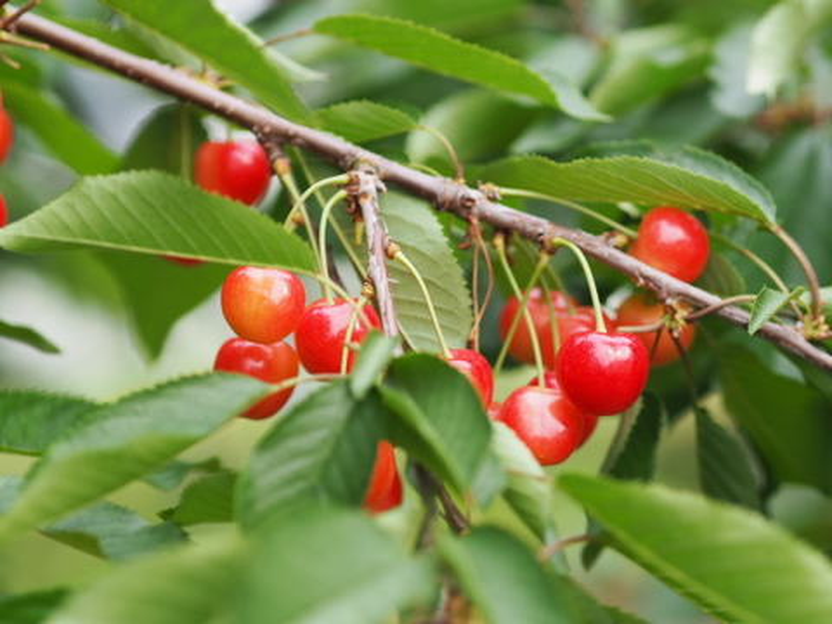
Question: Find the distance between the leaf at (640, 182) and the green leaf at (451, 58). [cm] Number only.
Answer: 7.0

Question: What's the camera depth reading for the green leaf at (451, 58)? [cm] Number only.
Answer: 35.3

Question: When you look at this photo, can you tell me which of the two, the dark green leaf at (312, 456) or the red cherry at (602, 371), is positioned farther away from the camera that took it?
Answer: red cherry

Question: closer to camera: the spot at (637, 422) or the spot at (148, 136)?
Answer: spot at (637, 422)

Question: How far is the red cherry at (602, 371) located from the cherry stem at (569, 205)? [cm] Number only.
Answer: 6.3

